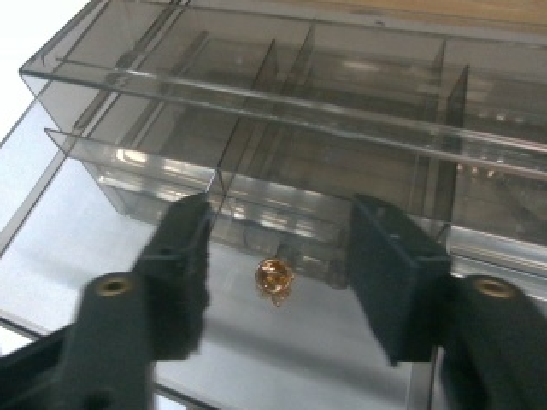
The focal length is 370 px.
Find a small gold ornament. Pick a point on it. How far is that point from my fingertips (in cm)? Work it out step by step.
Where the fingertips would meet: pixel (271, 226), depth ≈ 11.2 cm
Small gold ornament: pixel (274, 274), depth ≈ 11.4 cm
Forward = object depth - fingertip depth = 11.4 - 11.2 = 0.2 cm
Right of the fingertips ≈ 0.1 cm
Down from the fingertips ≈ 1.5 cm
Total distance = sqrt(forward^2 + right^2 + down^2) = sqrt(0.2^2 + 0.1^2 + 1.5^2) = 1.5 cm
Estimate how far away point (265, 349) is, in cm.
17.6
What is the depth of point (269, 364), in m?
0.173
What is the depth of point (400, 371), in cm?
16.5
